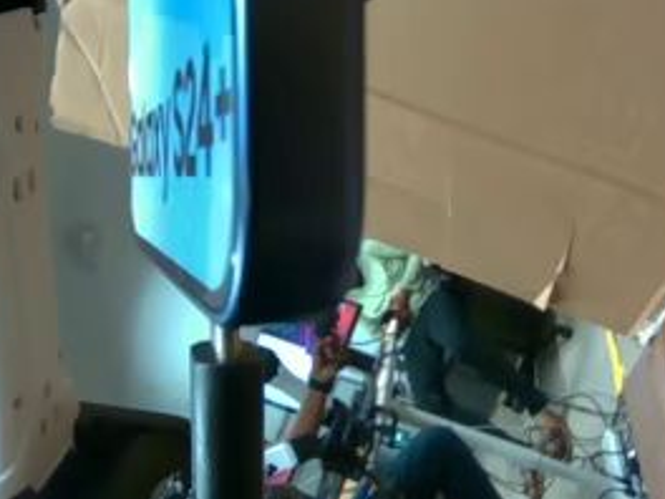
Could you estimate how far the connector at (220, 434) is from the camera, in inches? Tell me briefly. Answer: The depth is 3.2 in.
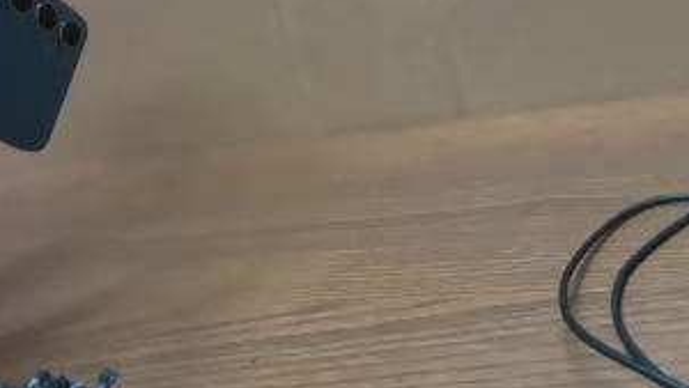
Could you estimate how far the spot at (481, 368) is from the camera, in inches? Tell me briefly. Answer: The depth is 14.7 in.
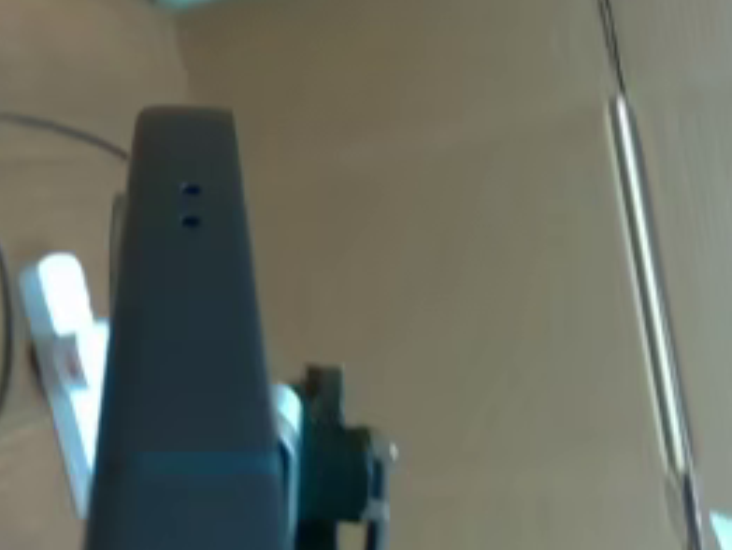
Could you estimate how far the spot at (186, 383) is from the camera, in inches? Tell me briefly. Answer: The depth is 3.3 in.
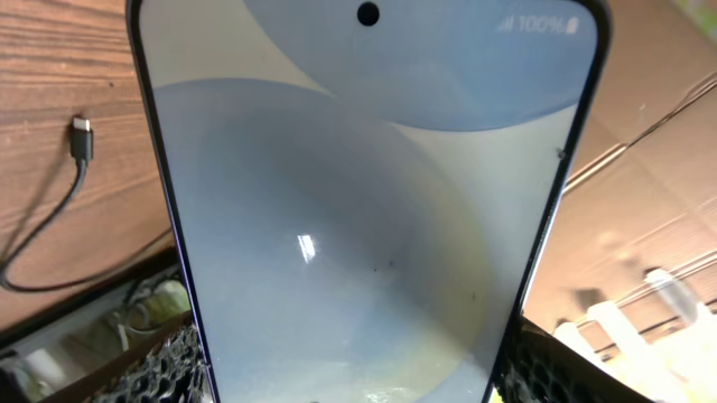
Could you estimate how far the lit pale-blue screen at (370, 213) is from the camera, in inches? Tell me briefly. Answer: The depth is 2.9 in.
